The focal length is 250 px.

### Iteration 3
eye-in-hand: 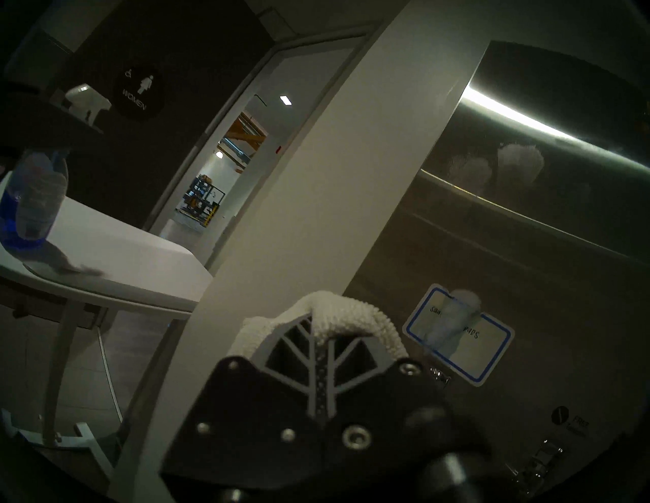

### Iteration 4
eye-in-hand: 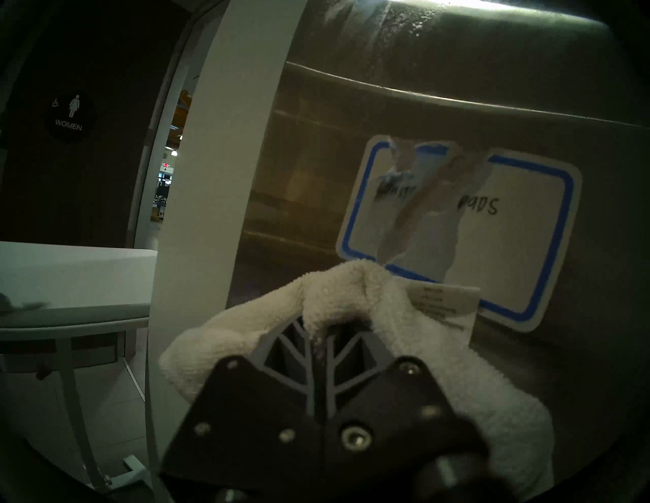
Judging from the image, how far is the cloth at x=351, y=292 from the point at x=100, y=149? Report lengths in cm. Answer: Approx. 172 centimetres
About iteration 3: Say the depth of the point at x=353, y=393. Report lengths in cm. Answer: Approx. 6 centimetres
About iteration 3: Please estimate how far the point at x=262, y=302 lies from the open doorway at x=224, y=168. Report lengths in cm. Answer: Approx. 478 centimetres
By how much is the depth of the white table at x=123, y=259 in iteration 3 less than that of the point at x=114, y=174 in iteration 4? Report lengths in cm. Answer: 76 centimetres
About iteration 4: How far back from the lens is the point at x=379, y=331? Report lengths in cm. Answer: Approx. 9 centimetres
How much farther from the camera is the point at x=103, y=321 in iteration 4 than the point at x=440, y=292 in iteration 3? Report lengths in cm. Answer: 12 centimetres
